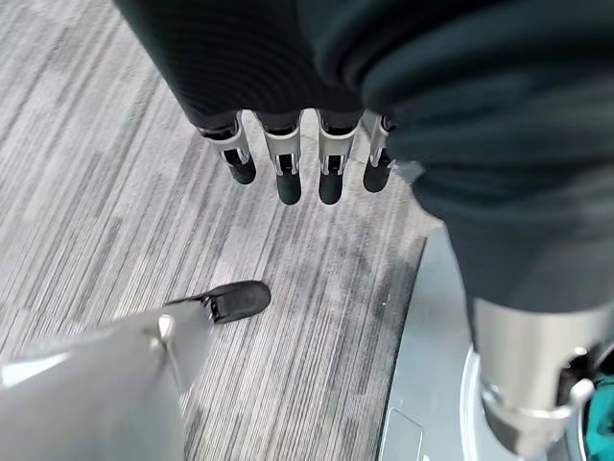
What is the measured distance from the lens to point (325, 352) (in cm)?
51.8

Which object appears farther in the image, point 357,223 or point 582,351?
point 357,223

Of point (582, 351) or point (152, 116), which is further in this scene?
point (152, 116)

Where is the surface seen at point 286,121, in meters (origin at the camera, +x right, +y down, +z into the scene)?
(-0.009, -0.041, 0.096)

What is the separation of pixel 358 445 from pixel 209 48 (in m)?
0.598

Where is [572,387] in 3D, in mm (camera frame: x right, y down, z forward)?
(89, 48, 102)

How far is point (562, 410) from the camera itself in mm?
108

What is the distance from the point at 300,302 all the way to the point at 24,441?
15.00 inches

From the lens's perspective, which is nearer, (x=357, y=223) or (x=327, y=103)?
(x=327, y=103)

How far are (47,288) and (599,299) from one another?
1.885ft

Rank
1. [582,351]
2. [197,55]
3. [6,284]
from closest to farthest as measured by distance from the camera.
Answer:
1. [197,55]
2. [582,351]
3. [6,284]

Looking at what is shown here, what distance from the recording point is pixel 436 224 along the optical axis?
603 millimetres

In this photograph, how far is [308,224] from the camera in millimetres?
533

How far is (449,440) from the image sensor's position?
1.236 feet

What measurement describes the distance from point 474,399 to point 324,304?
0.253m

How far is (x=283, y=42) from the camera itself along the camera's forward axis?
6.1 cm

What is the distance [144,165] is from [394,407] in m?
0.558

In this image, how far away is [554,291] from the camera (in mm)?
76

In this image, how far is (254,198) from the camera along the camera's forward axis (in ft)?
1.675

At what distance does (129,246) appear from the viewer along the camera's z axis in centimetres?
45.5

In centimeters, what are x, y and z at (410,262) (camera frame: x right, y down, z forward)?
(18.6, 2.8, 58.0)

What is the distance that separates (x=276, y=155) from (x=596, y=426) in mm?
406

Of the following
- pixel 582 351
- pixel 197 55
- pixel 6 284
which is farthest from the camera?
pixel 6 284
